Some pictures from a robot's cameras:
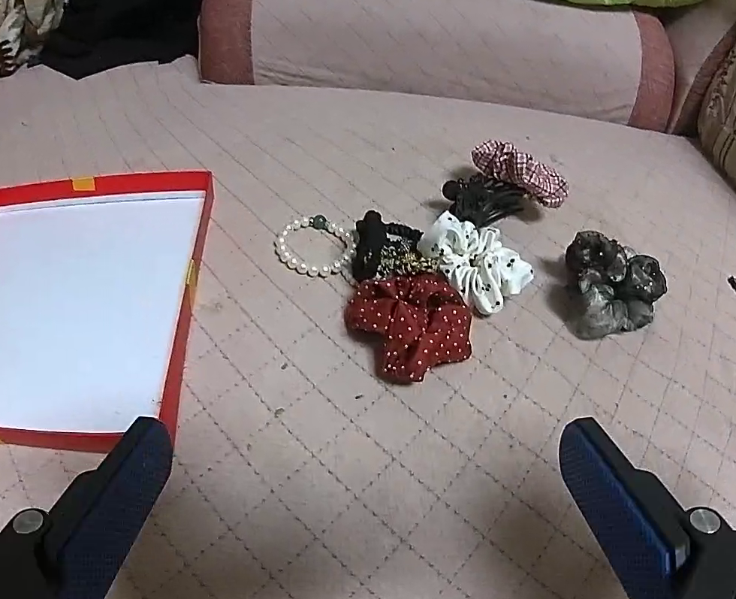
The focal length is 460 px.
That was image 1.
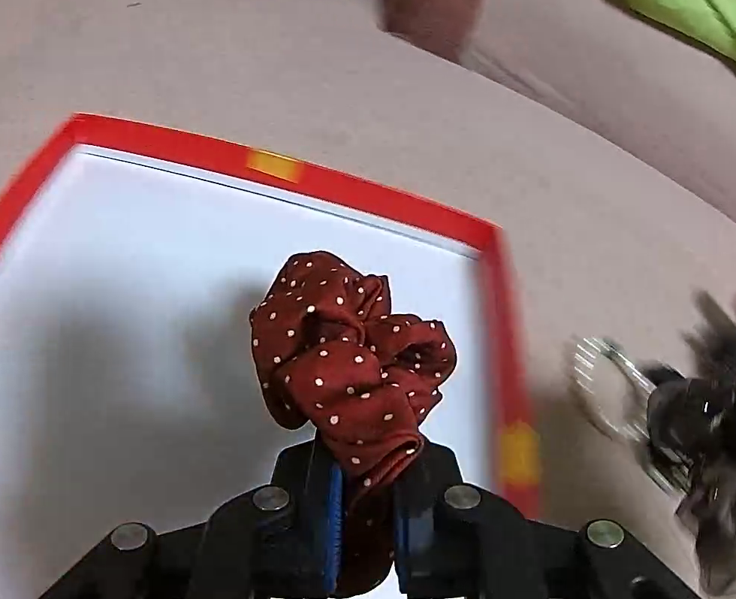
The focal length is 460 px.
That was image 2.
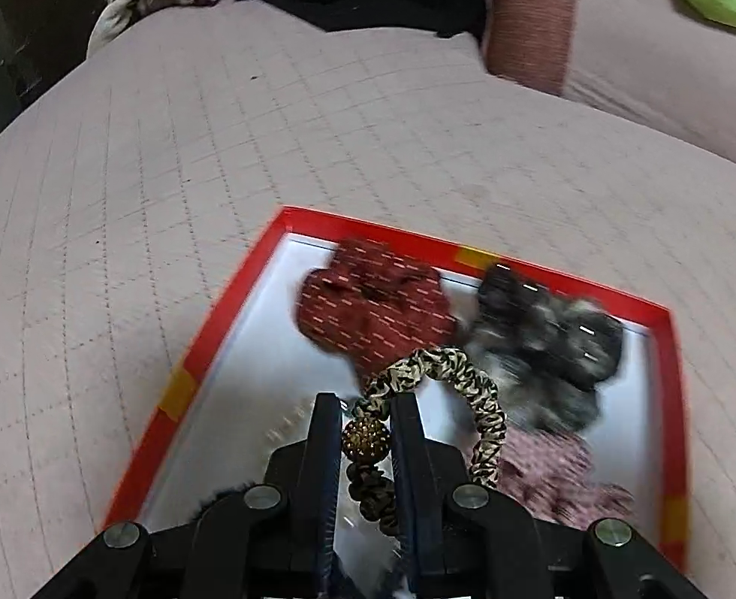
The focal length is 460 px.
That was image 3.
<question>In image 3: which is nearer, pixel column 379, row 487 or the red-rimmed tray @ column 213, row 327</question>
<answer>pixel column 379, row 487</answer>
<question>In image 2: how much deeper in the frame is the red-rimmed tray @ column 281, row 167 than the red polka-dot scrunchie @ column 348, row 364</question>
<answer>12.6 cm</answer>
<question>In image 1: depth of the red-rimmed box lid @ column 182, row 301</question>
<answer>30.2 cm</answer>
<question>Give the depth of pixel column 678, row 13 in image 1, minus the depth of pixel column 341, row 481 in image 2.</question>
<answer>48.3 cm</answer>
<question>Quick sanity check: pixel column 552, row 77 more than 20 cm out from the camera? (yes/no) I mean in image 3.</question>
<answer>yes</answer>
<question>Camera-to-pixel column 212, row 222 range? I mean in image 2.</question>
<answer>22.8 cm</answer>
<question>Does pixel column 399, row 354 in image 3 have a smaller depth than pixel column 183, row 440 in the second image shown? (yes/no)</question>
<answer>no</answer>
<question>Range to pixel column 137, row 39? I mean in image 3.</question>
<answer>51.9 cm</answer>
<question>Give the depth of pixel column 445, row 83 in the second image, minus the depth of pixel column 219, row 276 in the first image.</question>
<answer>6.2 cm</answer>
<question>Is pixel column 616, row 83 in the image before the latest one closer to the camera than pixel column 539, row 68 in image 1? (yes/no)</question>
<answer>yes</answer>
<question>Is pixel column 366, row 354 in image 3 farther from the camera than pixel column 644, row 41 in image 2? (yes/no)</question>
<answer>no</answer>
